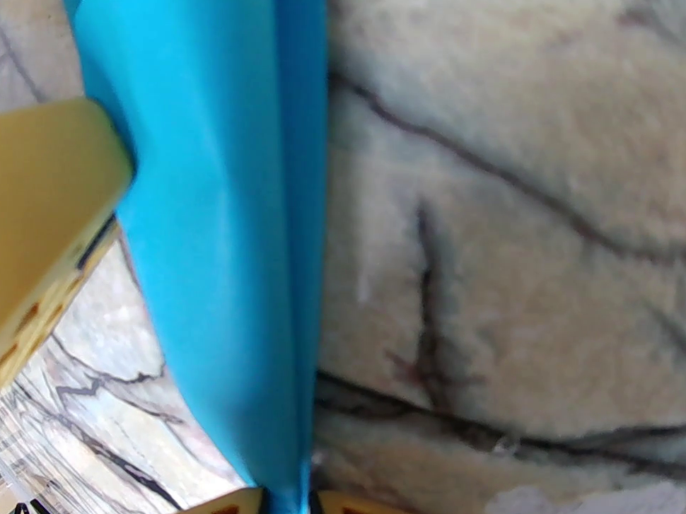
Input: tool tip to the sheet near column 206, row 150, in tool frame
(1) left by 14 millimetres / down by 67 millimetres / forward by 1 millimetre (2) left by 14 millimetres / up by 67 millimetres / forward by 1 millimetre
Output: 2
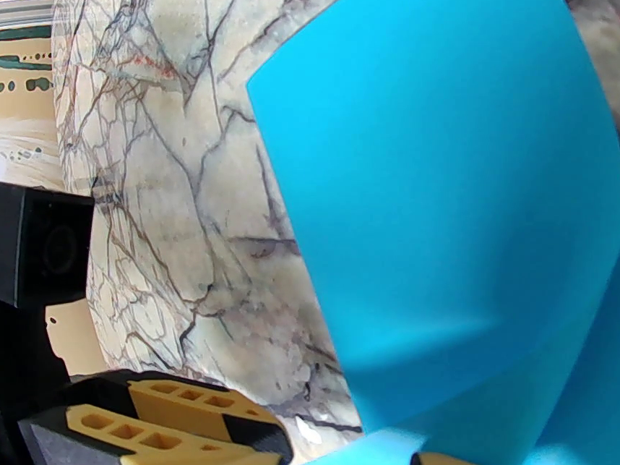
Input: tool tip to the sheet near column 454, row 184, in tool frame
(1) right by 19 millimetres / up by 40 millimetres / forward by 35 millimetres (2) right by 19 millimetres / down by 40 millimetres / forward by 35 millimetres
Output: 1
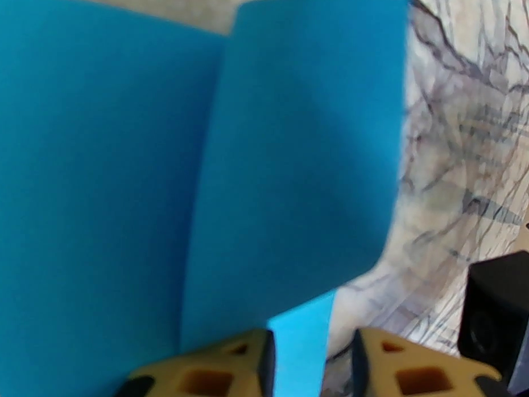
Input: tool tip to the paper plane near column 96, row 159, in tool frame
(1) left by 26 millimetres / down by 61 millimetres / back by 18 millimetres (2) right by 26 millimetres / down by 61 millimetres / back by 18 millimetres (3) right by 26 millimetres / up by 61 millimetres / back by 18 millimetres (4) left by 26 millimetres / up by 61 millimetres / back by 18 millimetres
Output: 4
